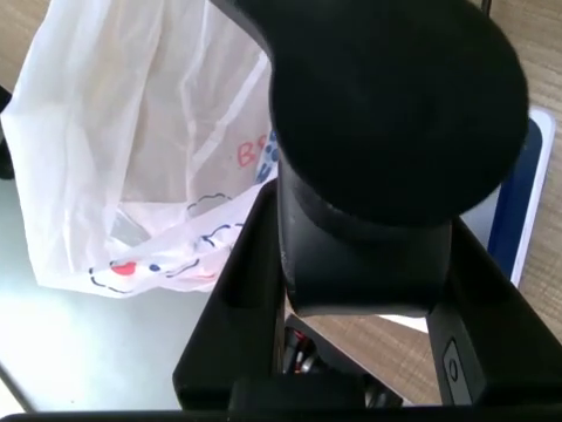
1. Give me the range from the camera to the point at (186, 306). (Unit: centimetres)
Somewhere near 120.4 cm.
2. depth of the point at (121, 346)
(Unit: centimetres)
134.2 cm, roughly.
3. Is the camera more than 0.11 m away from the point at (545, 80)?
Yes
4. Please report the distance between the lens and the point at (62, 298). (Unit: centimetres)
The point at (62, 298) sits about 149.8 cm away.
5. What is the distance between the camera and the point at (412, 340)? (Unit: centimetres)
22.3 cm.
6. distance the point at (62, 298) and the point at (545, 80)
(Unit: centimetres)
Approximately 166.7 cm.
